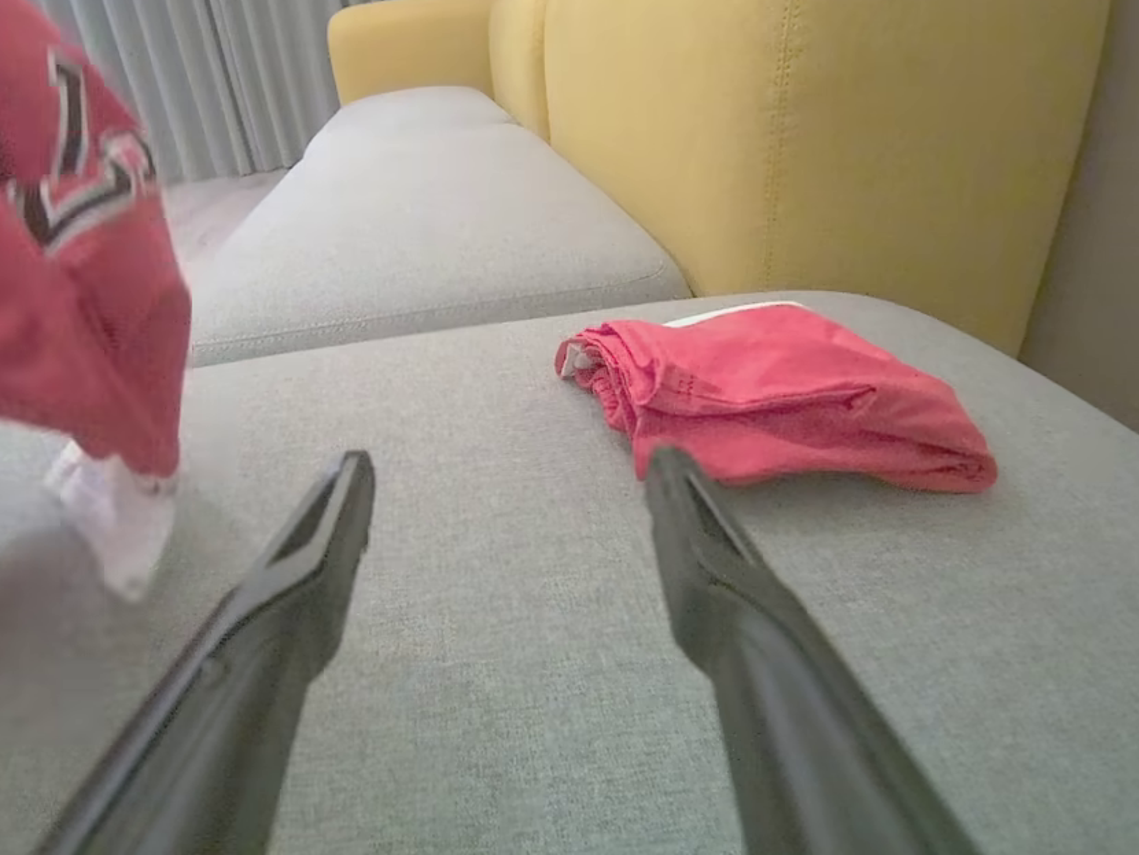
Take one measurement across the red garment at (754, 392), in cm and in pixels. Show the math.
Physical size ≈ 16.3 cm
Endpoints: (582, 386), (957, 401)
Size in pixels = √((957 − 582)² + (401 − 386)²) = 375 px
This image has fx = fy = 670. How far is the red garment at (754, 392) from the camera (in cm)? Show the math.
Distance from the camera = focal length × physical size ÷ size in pixels = 670 × 16.3 ÷ 375 = 29.1 cm
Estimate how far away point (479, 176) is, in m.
0.99
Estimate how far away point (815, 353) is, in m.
0.28
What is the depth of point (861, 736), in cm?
6.2
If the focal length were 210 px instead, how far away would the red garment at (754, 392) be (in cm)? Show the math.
Distance from the camera = focal length × physical size ÷ size in pixels = 210 × 16.3 ÷ 375 = 9.1 cm
